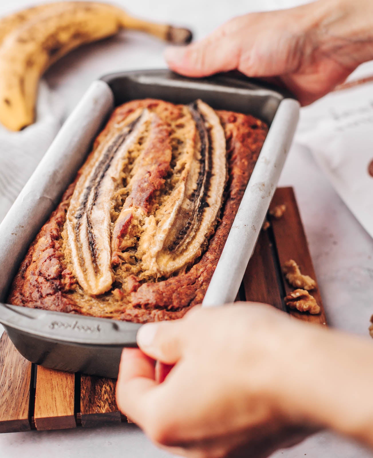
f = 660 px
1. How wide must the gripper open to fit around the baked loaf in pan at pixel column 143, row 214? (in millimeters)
Best guess: 119mm.
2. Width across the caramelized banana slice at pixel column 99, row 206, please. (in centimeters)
About 2.8cm.
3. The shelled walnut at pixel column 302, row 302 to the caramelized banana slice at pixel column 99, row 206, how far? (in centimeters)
Straight line: 16.3cm.
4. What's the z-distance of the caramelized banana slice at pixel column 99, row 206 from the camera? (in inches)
The depth is 18.3in.
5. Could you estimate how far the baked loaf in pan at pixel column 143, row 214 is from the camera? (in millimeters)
Roughly 459mm from the viewpoint.
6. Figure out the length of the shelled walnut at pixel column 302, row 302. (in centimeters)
I'd say 2.6cm.
